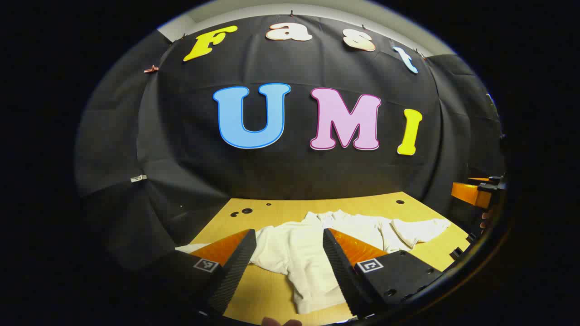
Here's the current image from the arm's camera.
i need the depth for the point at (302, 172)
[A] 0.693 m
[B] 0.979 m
A
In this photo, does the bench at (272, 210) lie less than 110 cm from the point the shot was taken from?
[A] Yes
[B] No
A
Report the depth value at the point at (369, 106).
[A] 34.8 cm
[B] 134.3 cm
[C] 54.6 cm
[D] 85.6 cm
C
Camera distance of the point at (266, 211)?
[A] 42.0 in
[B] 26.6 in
B
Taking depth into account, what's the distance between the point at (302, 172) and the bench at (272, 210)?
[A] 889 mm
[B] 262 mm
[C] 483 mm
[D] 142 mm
B
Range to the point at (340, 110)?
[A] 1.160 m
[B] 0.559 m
B
